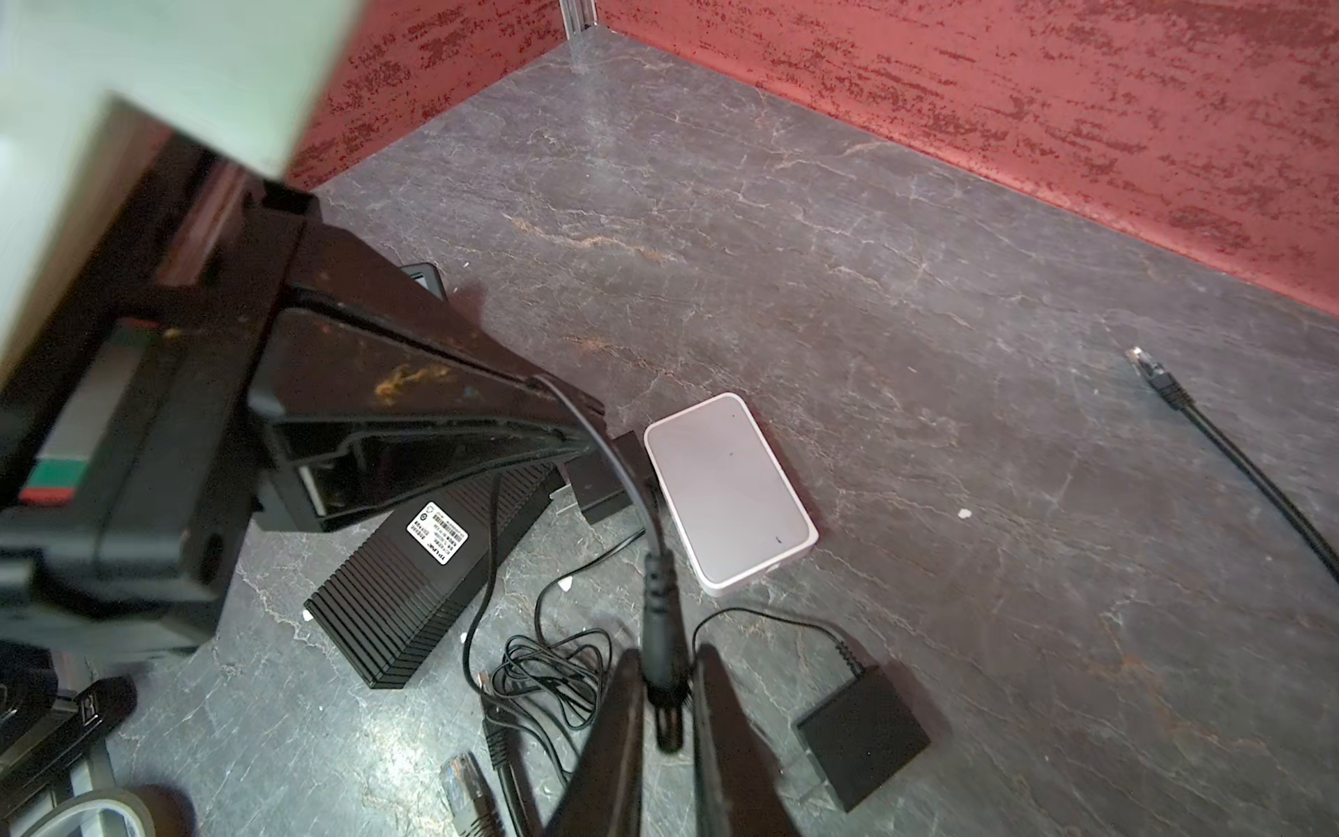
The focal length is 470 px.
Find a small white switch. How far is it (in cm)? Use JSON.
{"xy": [724, 492], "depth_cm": 27.7}
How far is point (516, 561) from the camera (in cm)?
29.2
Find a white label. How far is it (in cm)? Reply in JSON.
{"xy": [439, 532], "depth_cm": 27.8}
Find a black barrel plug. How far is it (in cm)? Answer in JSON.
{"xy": [661, 623], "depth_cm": 9.4}
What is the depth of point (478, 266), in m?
0.428
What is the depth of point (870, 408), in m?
0.320
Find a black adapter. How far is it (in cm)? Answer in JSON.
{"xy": [862, 740], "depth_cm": 21.1}
